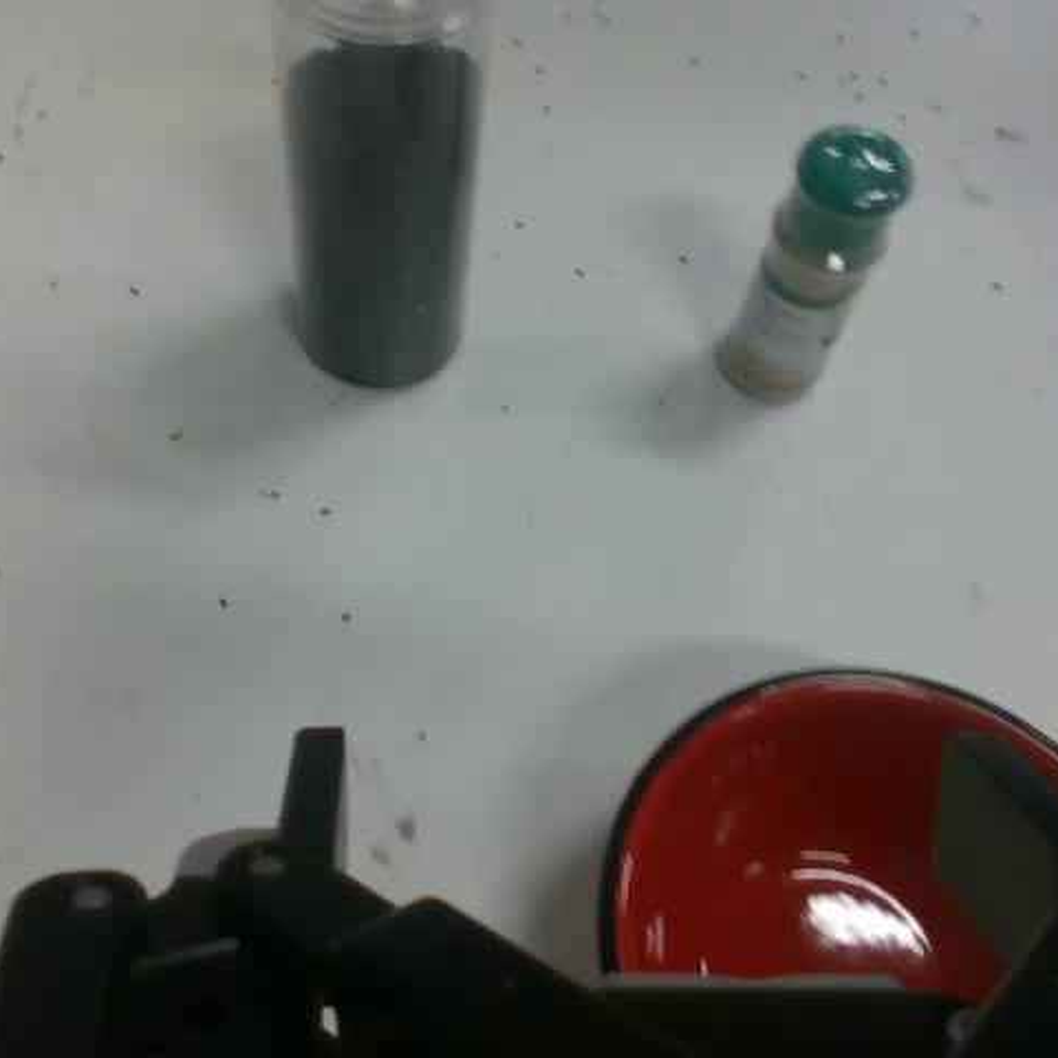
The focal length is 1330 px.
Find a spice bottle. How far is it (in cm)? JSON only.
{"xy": [825, 247], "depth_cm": 43.3}
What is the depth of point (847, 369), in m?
0.513
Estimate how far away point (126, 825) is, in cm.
41.9
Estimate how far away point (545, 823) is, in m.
0.423
